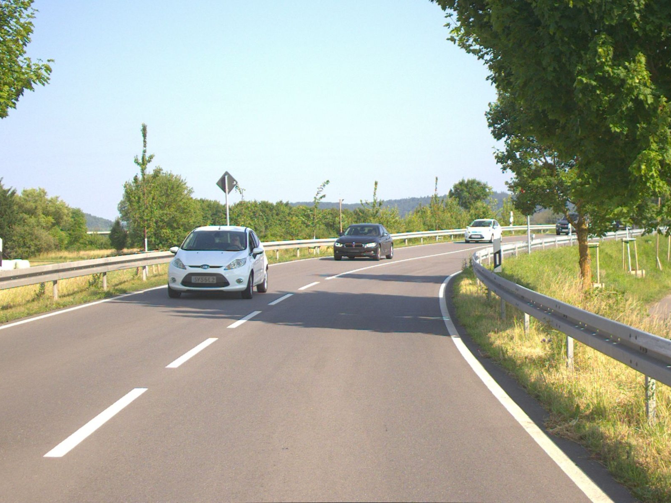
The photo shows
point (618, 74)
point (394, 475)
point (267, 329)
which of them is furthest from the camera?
point (267, 329)

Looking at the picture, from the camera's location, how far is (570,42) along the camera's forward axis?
19.1 meters

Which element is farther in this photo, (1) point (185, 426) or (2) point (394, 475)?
(1) point (185, 426)

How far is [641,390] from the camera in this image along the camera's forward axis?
12.8 m

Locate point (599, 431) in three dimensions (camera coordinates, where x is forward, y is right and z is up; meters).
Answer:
(10.36, 1.90, -1.29)

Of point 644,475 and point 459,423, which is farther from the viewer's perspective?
point 459,423

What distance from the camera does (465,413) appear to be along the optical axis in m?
11.8

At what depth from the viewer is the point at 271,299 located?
28.2 meters

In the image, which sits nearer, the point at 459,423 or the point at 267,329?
the point at 459,423

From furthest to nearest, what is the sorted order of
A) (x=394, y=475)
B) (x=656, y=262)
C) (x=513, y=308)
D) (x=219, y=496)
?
(x=656, y=262)
(x=513, y=308)
(x=394, y=475)
(x=219, y=496)

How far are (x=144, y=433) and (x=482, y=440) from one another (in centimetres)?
246

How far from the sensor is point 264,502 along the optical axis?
7970mm

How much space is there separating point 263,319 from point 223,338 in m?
3.91

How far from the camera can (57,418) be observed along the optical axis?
1128cm

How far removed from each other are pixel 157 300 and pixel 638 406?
56.6 ft

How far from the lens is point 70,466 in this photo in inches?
362

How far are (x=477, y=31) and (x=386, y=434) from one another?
10.7m

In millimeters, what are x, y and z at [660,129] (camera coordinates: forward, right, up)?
(17943, 4068, 1513)

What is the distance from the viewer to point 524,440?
33.9 ft

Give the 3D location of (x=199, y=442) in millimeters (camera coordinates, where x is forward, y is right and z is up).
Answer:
(10160, -958, -1343)

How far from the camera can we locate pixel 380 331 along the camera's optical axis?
2055 cm

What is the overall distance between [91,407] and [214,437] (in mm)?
1979

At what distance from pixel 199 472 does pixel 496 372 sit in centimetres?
670
